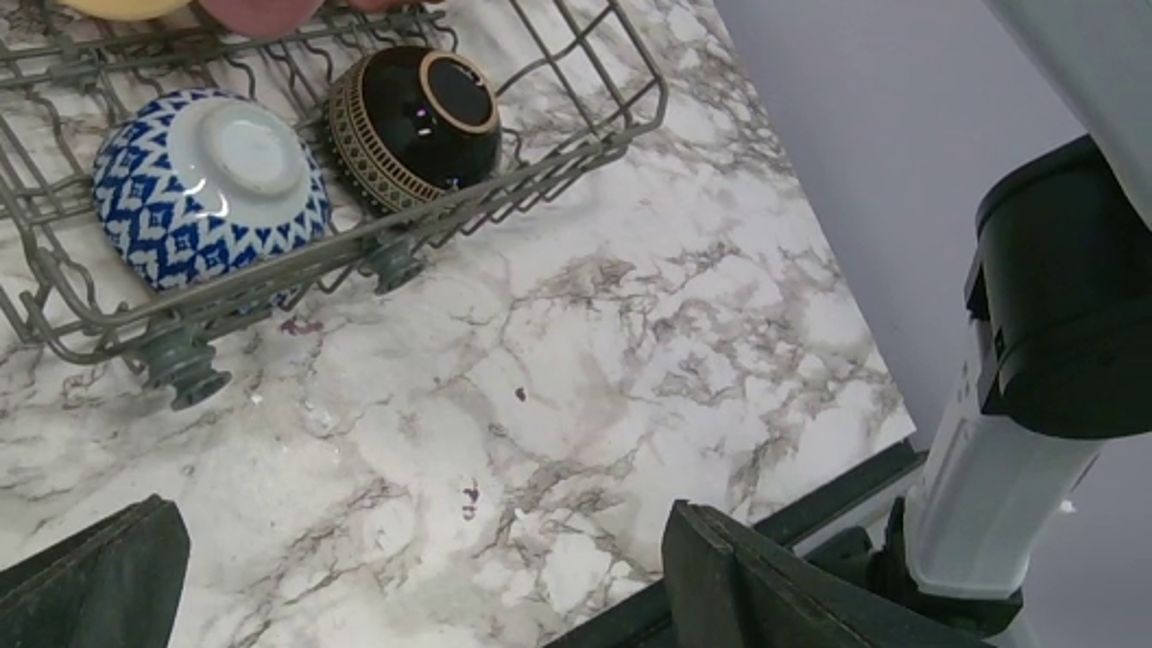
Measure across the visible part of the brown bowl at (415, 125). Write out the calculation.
Physical span ≈ 9.8 cm
Edges: (334, 150), (493, 95)
Apparent span = √((493 − 334)² + (150 − 95)²) = 168 px
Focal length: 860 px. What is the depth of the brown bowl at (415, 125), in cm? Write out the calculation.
Depth = focal length × physical span / apparent span = 860 × 9.8 / 168 = 50.2 cm
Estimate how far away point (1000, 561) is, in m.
0.447
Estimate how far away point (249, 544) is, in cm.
40.3
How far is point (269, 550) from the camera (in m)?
0.407
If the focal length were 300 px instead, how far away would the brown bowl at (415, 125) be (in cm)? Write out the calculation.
Depth = focal length × physical span / apparent span = 300 × 9.8 / 168 = 17.5 cm
